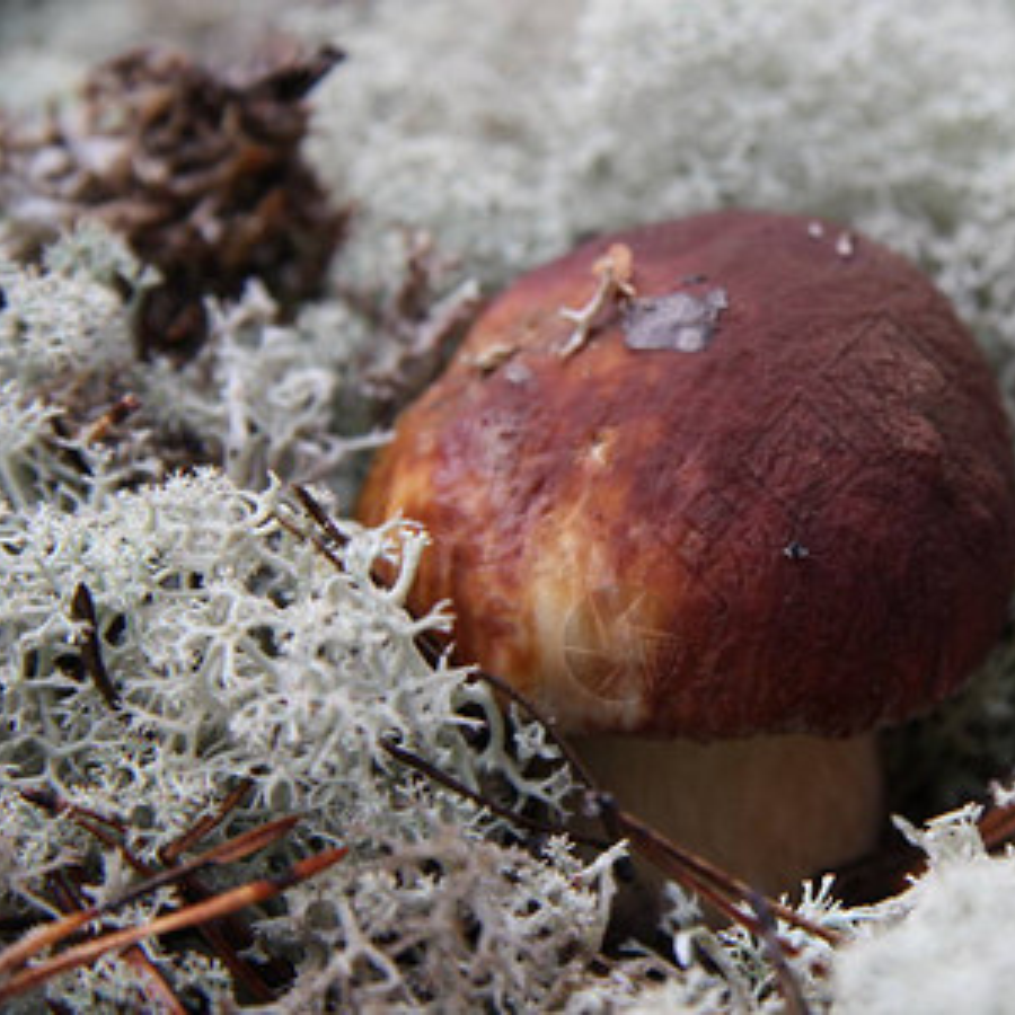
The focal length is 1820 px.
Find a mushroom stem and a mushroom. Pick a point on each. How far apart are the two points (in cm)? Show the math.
Mushroom stem: pixel (752, 800), depth ≈ 20.0 cm
Mushroom: pixel (722, 522), depth ≈ 18.0 cm
Gap in the image plane ≈ 3.1 cm
Depth gap = 20.0 − 18.0 = 2.0 cm
Distance = √(gap in the image plane² + depth gap²) = √(3.1² + 2.0²) = 3.7 cm
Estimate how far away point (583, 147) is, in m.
0.25
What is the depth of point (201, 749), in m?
0.18
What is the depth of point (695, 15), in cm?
23.6
